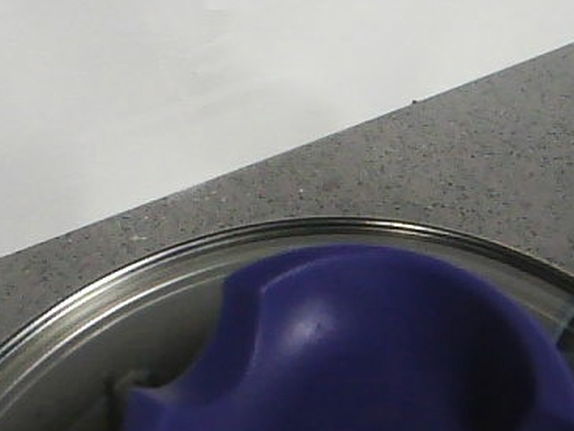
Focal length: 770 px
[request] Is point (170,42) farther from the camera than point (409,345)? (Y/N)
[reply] Y.
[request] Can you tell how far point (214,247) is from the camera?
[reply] 0.196 meters.
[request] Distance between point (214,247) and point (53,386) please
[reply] 0.049 meters.
